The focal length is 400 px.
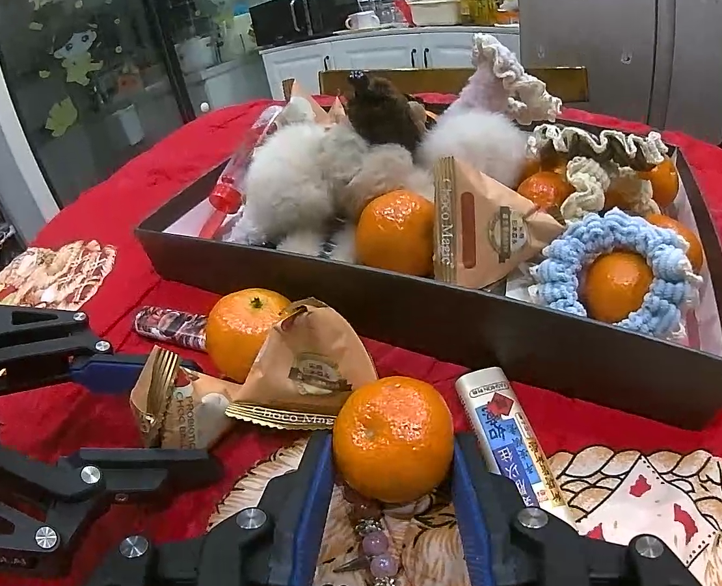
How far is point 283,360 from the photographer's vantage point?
0.132 metres

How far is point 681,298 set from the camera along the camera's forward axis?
0.102 meters

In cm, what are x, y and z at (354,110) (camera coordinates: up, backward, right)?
(8.8, -17.9, -0.4)

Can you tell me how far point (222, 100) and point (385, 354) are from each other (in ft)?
7.222

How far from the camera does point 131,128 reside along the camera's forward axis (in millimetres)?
1490

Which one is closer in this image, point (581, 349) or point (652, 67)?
point (581, 349)

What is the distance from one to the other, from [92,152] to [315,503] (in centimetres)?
183.4

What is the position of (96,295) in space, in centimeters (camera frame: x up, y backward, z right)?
(0.4, -25.4, -19.8)

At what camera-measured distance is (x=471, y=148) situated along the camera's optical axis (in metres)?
0.187

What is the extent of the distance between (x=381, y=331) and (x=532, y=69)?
679 millimetres

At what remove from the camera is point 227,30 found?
69.48 inches

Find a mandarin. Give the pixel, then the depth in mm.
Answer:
(393, 437), 100 mm

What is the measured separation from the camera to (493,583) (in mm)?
57

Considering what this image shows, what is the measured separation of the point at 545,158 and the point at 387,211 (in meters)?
0.087

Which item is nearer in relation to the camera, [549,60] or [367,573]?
[367,573]

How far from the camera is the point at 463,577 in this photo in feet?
0.302

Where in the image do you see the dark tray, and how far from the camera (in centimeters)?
(555, 348), 12.2 centimeters

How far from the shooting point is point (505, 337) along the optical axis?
130 millimetres

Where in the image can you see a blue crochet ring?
[626,277]

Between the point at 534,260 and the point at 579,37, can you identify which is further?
the point at 579,37
